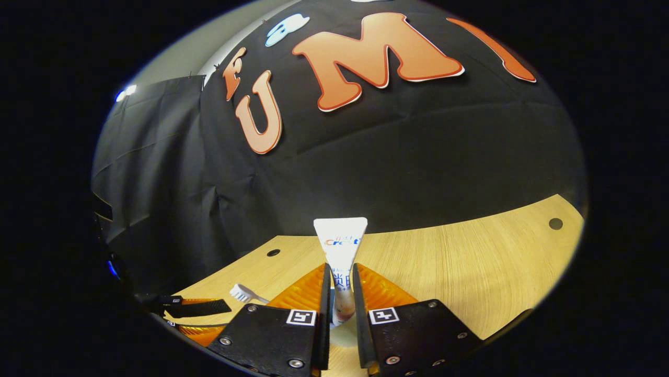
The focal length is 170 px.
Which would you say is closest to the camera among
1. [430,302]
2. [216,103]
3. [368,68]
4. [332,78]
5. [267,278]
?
[430,302]

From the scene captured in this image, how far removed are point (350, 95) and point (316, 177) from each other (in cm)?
26.9

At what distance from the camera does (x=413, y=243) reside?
341 millimetres

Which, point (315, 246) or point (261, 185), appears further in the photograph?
point (261, 185)

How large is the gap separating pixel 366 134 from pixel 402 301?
0.358m

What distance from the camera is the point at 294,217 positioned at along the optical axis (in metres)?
0.603

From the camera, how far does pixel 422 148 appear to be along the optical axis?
1.001ft

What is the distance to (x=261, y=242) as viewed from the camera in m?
0.760

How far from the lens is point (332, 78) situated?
0.320m

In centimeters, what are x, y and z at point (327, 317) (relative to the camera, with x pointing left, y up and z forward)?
(0.5, -7.7, 6.8)

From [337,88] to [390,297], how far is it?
0.435m

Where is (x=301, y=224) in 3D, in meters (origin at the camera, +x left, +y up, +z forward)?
(0.128, -0.133, 0.600)

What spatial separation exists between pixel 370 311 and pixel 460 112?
0.373 meters

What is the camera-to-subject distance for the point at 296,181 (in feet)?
1.715

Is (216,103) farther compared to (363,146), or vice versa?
(216,103)

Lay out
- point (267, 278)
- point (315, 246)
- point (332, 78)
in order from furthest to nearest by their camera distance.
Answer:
point (315, 246), point (267, 278), point (332, 78)

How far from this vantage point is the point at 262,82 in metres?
0.429

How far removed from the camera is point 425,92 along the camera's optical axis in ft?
0.797

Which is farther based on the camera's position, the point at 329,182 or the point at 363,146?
the point at 329,182

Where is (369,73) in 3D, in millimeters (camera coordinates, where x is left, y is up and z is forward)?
(-73, 299, 275)

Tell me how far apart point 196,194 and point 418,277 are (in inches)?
40.80

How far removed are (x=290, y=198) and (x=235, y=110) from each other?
527 millimetres

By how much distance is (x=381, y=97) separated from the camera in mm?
294
